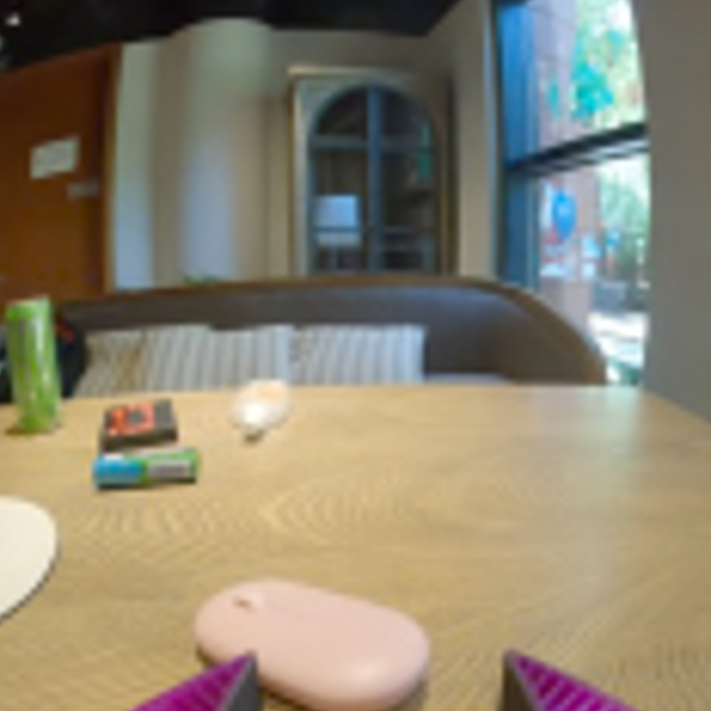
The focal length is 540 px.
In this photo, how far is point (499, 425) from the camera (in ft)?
1.69

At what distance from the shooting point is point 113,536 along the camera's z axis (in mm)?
304

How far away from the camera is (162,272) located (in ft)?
9.58

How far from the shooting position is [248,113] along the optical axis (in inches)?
110.71

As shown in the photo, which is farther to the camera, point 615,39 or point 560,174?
point 560,174

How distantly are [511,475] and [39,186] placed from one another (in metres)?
3.45

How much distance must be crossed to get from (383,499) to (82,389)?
54.06 inches

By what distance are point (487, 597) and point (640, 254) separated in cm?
163.6

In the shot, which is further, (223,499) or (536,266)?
(536,266)

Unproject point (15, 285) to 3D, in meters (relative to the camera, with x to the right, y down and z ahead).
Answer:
(-2.133, -0.552, 2.881)

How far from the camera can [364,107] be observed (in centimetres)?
258.4

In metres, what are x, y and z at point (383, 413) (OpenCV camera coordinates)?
(0.029, 0.059, 0.557)

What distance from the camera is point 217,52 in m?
2.70

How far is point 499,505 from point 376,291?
1.25 meters

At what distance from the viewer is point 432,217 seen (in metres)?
2.87

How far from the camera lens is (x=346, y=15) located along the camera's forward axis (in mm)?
2834

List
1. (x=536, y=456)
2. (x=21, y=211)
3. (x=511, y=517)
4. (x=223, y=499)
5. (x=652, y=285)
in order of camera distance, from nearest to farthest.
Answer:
(x=511, y=517), (x=223, y=499), (x=536, y=456), (x=652, y=285), (x=21, y=211)

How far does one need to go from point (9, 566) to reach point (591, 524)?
1.209 feet

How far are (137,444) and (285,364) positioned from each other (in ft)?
2.98

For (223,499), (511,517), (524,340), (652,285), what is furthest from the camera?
(524,340)

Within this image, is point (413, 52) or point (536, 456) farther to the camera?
point (413, 52)

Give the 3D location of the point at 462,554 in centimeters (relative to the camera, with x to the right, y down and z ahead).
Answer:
(6.0, 10.9, 28.0)

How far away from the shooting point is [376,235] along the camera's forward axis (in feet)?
8.71
